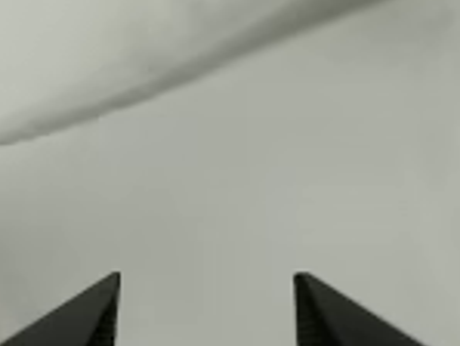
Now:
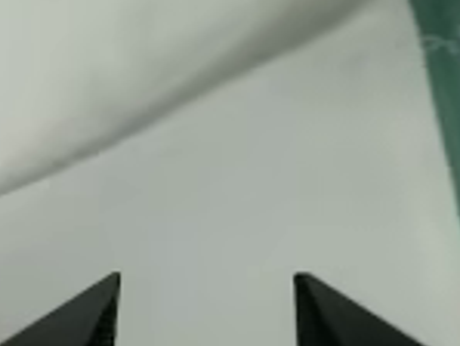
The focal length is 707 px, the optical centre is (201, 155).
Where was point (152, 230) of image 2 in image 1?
[188, 188]
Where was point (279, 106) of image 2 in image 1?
[343, 67]
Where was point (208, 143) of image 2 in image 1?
[258, 102]
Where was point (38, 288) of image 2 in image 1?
[57, 241]
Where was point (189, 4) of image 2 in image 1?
out of view
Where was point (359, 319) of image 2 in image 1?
on the gripper
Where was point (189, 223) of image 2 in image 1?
[230, 185]
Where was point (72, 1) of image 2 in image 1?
out of view
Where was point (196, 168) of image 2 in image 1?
[242, 127]
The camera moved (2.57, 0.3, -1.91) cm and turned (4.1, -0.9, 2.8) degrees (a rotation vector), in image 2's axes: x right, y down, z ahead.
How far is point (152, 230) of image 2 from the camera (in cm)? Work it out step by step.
In image 1: (188, 188)
Lens distortion: small
With the camera's turn undone = (188, 188) rotated by (-4.1, 0.9, -2.8) degrees = (202, 239)
Disparity in x = 202 - 152 = 50 px
Pixels from centre = 202 - 201 = 1 px
Depth = (focal length · move right - pixels from centre · move ahead) / disparity = (707 · 2.57 - 1 · (-1.91)) / 50 = (1816.99 - (-1.91)) / 50 = 1818.9 / 50 = 36.4 cm
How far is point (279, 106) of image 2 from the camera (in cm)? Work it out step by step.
In image 1: (343, 67)
Lens distortion: small
With the camera's turn undone = (343, 67) rotated by (-4.1, 0.9, -2.8) degrees = (350, 111)
Disparity in x = 350 - 279 = 71 px
Pixels from centre = 350 - 201 = 149 px
Depth = (focal length · move right - pixels from centre · move ahead) / disparity = (707 · 2.57 - 149 · (-1.91)) / 71 = (1816.99 - (-284.59)) / 71 = 2101.58 / 71 = 29.6 cm
